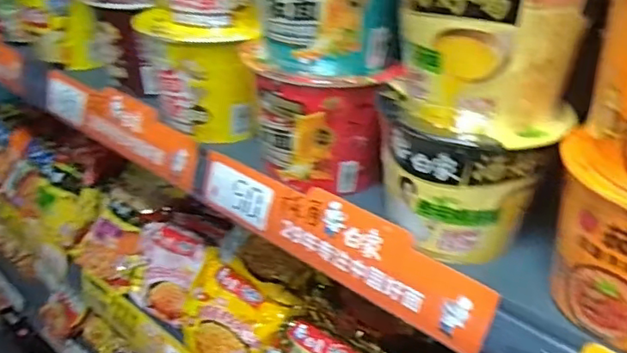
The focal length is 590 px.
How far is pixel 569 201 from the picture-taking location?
1.205 feet

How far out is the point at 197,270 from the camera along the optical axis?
2.716ft

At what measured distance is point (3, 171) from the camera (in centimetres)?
124.8

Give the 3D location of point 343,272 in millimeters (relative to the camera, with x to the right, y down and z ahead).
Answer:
(24, 77, 471)

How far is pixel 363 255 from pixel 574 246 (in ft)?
0.516

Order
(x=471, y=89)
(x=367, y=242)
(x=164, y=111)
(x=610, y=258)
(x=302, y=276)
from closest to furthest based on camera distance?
1. (x=610, y=258)
2. (x=471, y=89)
3. (x=367, y=242)
4. (x=164, y=111)
5. (x=302, y=276)

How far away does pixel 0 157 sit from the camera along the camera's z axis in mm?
1211

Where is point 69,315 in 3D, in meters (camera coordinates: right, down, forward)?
(-0.542, 0.309, 1.283)

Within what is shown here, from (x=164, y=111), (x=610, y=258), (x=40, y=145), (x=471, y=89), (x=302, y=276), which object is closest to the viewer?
(x=610, y=258)

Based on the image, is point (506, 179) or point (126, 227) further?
point (126, 227)

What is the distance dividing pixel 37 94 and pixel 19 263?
0.803 m

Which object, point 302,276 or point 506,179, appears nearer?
point 506,179

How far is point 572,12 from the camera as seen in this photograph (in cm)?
34.6

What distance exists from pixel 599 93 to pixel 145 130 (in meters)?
0.456

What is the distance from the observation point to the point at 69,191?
1.016 meters

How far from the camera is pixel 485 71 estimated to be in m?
0.362

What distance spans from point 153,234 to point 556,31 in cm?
70.7

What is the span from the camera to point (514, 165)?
0.388 meters

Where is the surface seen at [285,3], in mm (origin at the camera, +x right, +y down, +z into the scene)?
(-21, -126, 446)

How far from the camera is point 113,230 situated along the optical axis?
991 mm

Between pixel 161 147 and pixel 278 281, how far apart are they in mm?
246

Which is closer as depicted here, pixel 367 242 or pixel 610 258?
pixel 610 258

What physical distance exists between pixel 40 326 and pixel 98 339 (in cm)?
17.9
